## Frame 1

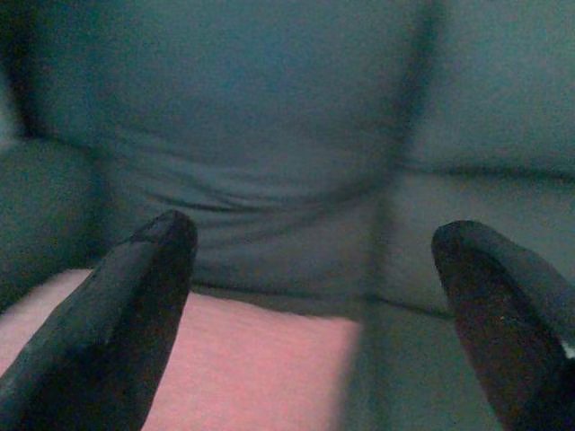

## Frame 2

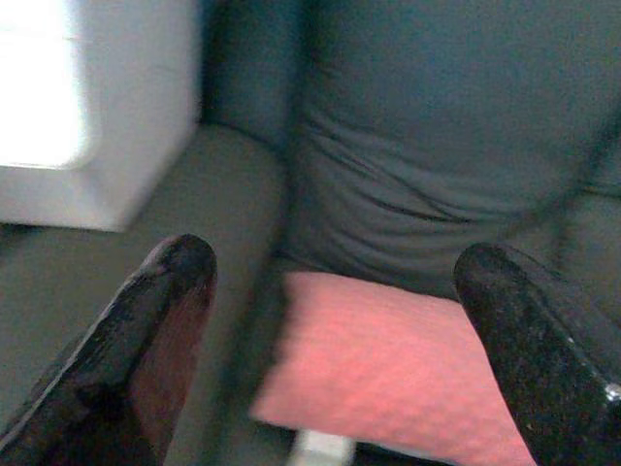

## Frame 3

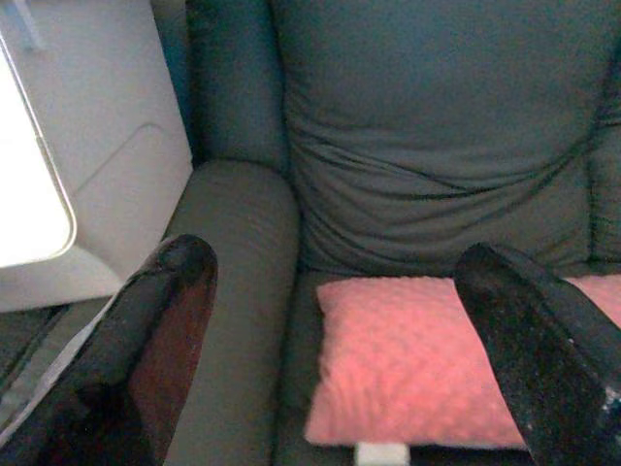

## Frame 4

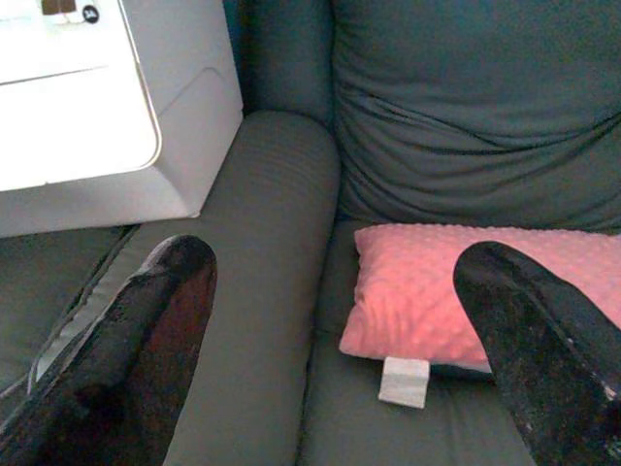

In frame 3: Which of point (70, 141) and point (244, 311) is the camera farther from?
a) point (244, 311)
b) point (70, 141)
a
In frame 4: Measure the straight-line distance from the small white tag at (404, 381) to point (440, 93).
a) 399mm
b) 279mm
a
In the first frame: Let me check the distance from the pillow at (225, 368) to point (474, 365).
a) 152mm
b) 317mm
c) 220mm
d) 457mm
b
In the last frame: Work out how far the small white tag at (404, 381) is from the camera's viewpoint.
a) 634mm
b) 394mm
b
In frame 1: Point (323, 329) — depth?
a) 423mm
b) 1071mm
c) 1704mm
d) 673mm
a
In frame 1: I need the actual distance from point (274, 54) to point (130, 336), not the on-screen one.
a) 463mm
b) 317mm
a
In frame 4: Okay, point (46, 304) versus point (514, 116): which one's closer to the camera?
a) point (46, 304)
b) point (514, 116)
a
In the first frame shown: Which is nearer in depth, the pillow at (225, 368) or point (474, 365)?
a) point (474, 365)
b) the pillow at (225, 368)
a
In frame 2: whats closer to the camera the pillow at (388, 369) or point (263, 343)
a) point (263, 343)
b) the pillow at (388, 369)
b
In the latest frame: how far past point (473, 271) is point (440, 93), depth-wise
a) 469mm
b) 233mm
a
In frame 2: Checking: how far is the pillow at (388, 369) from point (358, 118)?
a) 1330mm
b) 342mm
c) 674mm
b
